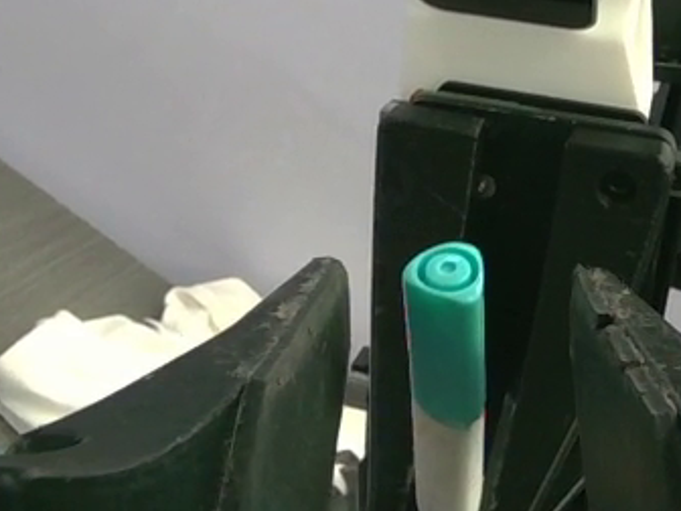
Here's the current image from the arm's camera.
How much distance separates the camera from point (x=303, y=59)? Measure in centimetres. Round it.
about 70 centimetres
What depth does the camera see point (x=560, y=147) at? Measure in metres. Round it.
about 0.18 metres
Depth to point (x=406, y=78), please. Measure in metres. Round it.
about 0.20 metres
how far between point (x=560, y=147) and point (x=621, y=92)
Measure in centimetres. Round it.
about 2 centimetres
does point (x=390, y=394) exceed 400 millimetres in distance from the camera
no
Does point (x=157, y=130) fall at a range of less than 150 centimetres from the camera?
yes
